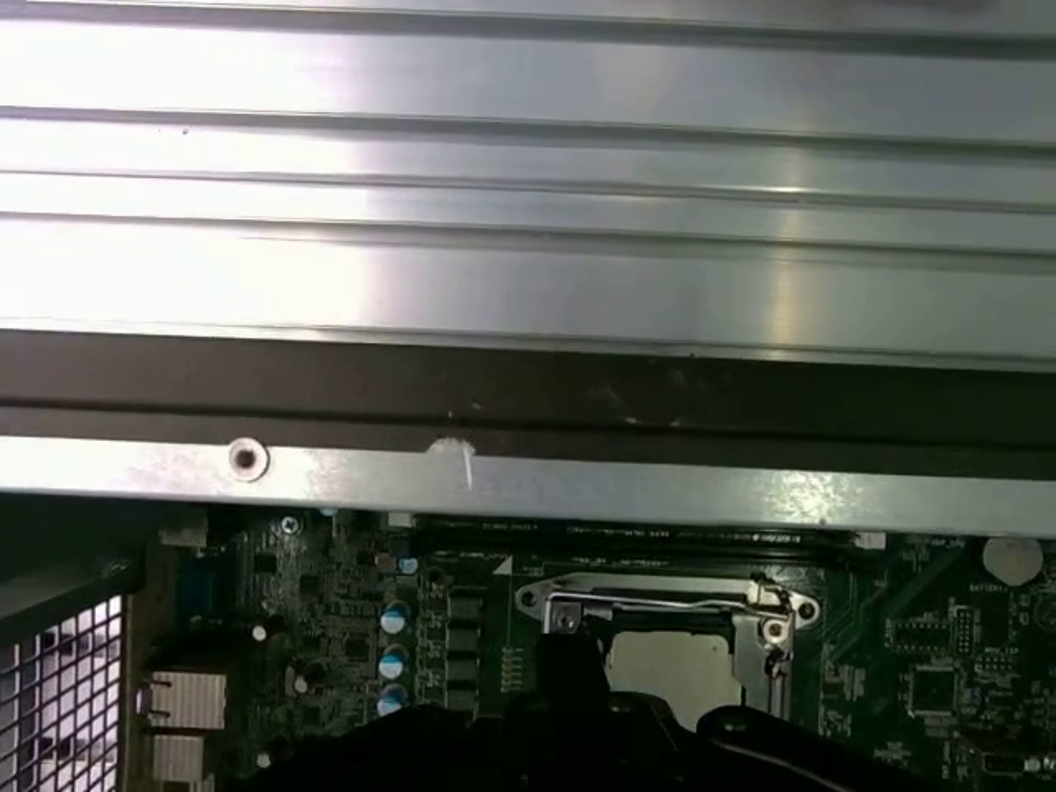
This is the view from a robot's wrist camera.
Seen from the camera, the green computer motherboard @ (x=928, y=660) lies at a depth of 0.223 meters.
